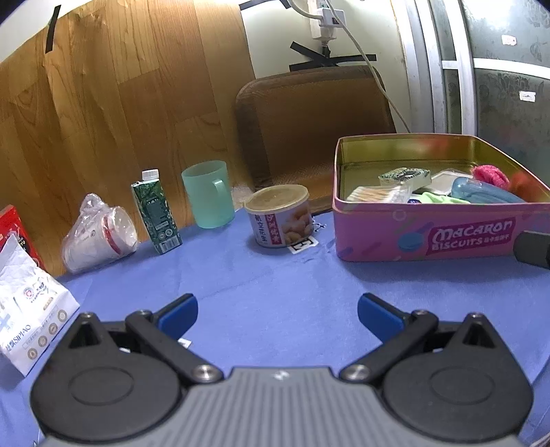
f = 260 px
Let me know the depth of point (346, 116).
A) 49.5 centimetres B) 25.4 centimetres C) 96.5 centimetres
A) 49.5 centimetres
From this vantage point, how far off is point (79, 190)?
A) 21.4 centimetres B) 77.7 centimetres C) 11.2 centimetres D) 40.8 centimetres
D) 40.8 centimetres
Depth to point (410, 138), please.
A) 13.7 centimetres B) 44.0 centimetres C) 24.5 centimetres
B) 44.0 centimetres
Compare the depth of point (171, 61) and point (314, 45). Which is farther?
A) point (171, 61) B) point (314, 45)
B) point (314, 45)
What distance separates point (287, 158) from the camera?
A) 26.7 centimetres B) 49.3 centimetres C) 14.5 centimetres
B) 49.3 centimetres
